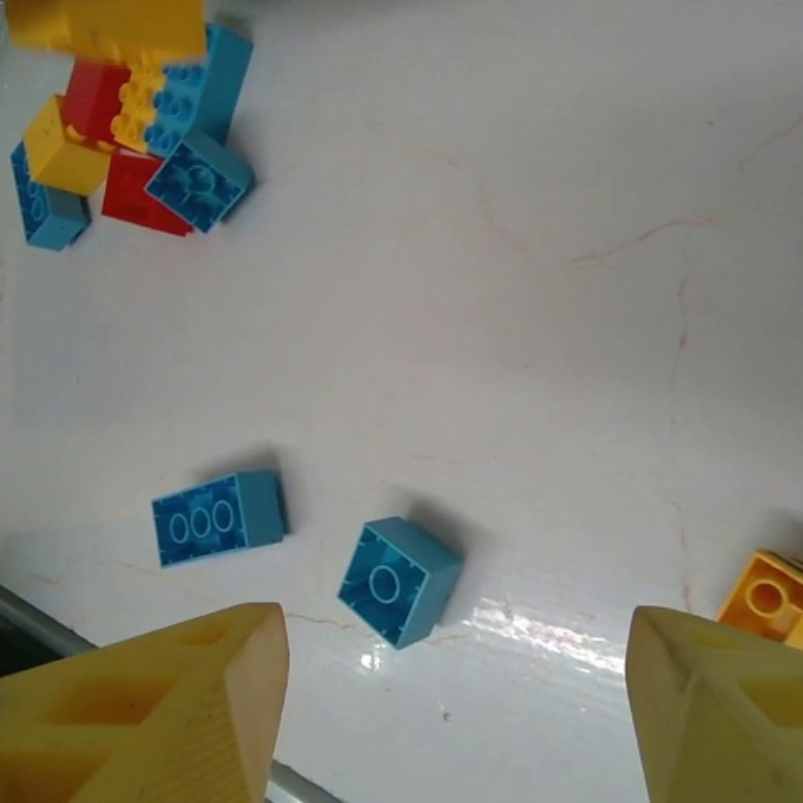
Question: Would shoving the long blue lego at (196, 99) leftward bring it closer to the middle of the picture?
Answer: No

Question: Which direction would be a mistaken instruction for sliding from the small blue brick at (402, 577) over to the long blue lego at (196, 99) in this image, left or right?
Answer: Right

